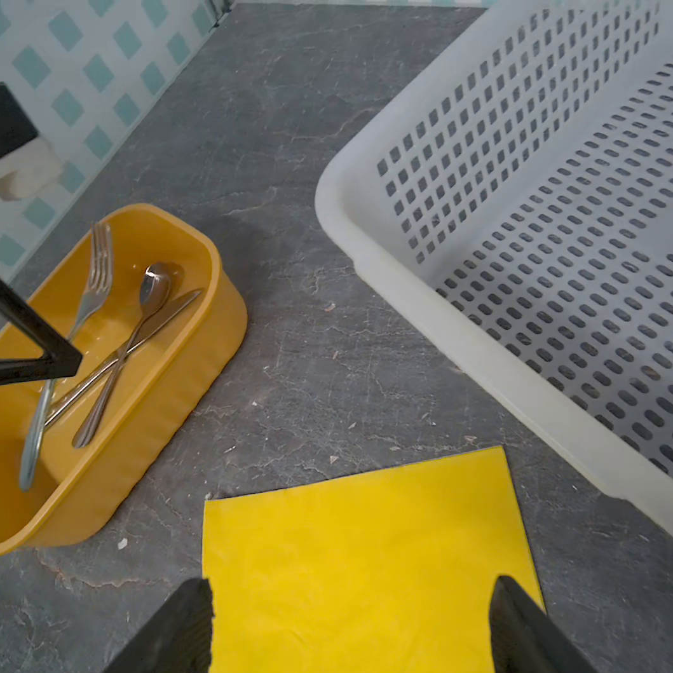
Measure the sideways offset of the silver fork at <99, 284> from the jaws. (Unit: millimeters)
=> Left by 200mm
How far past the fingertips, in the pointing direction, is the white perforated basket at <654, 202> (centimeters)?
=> 23.2cm
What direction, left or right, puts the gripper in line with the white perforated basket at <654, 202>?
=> Right
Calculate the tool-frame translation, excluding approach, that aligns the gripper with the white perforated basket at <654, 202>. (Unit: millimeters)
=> Right by 204mm, up by 51mm
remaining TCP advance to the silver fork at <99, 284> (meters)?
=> 0.280m
